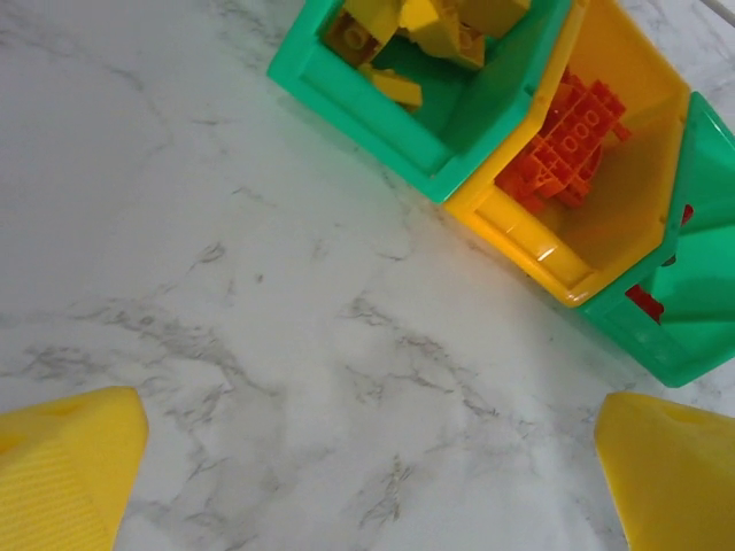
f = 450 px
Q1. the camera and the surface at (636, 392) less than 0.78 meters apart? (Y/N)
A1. Y.

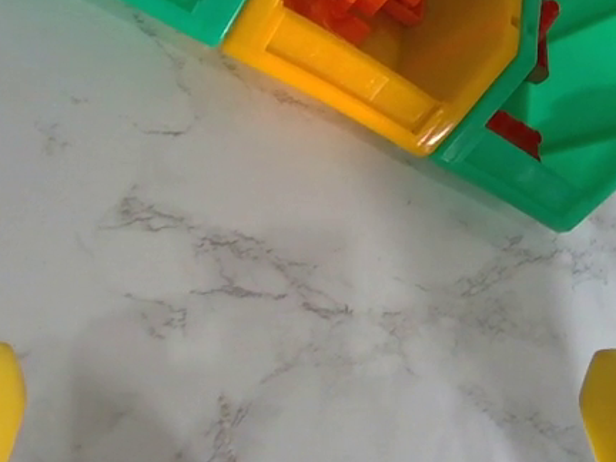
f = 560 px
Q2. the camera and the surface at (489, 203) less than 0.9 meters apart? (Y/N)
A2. Y.

